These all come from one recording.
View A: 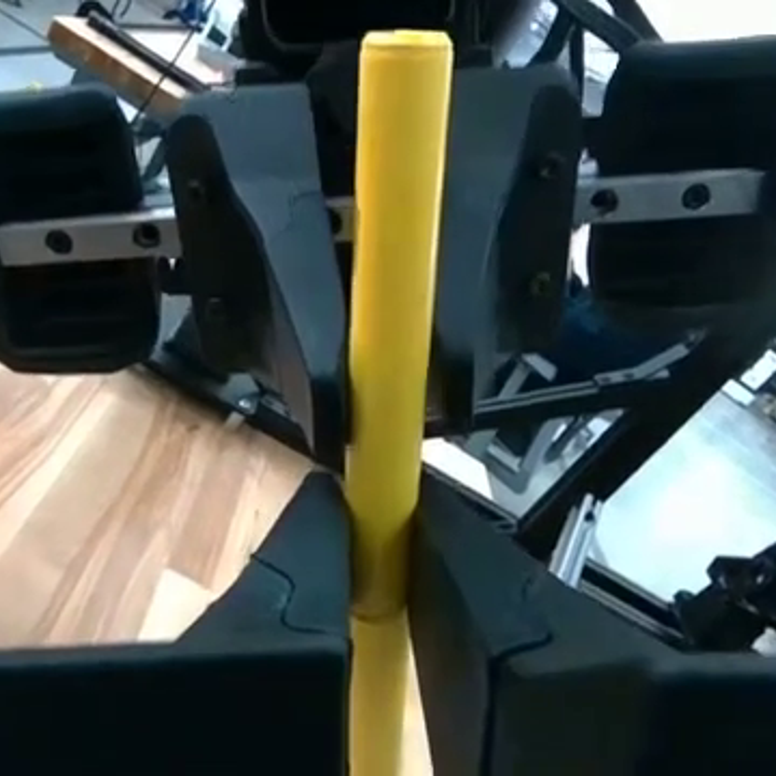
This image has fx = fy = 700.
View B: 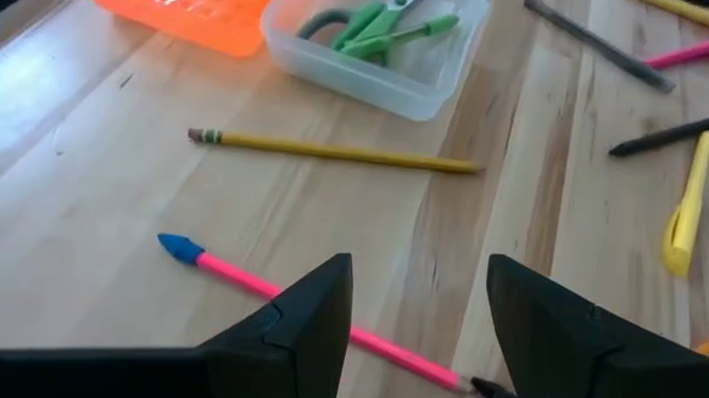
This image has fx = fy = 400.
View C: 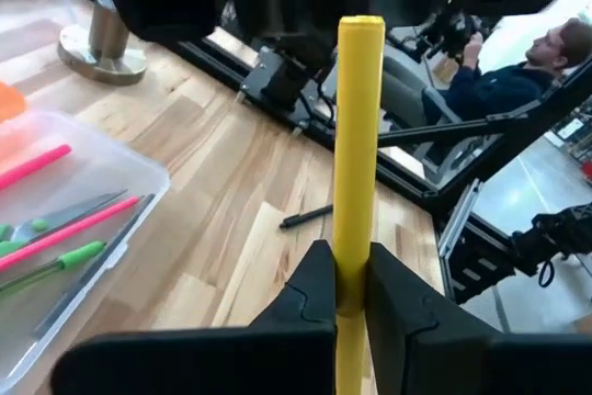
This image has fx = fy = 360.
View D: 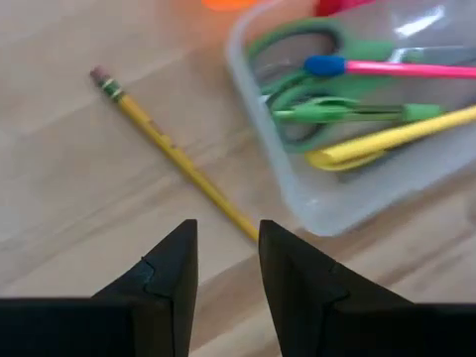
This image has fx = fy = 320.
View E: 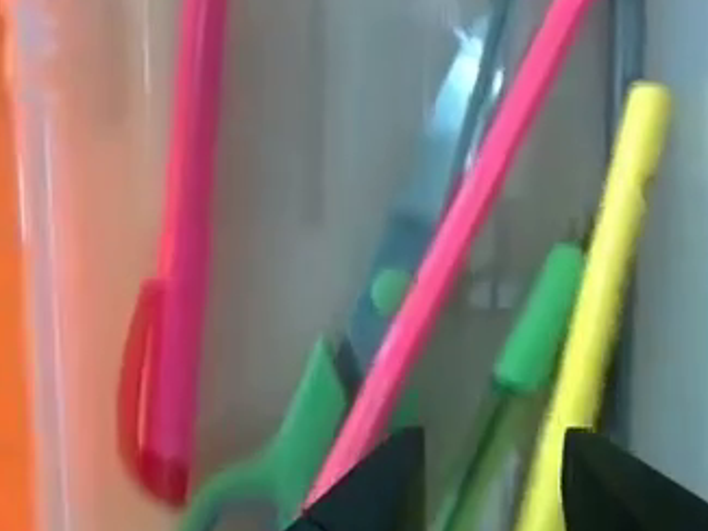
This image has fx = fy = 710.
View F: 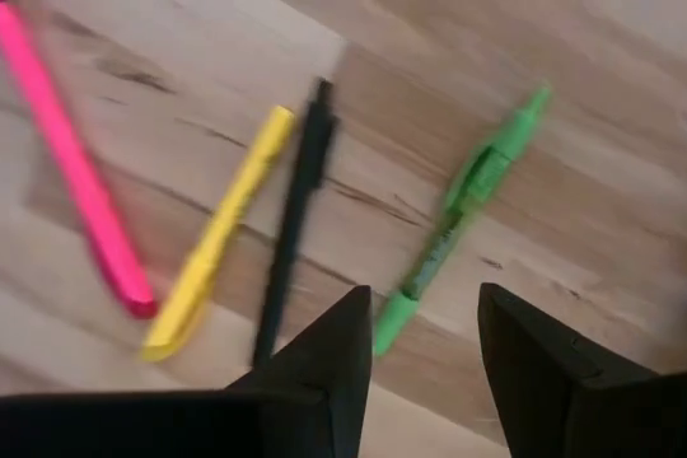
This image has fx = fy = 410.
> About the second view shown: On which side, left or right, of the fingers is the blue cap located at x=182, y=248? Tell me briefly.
My answer: left.
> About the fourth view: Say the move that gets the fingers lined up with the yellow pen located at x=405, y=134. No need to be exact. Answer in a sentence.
Slide 5 in to the right and 1 in up.
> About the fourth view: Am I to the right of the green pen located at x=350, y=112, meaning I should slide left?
no
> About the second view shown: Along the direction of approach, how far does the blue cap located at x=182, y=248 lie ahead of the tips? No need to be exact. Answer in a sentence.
I'd say 3 in.
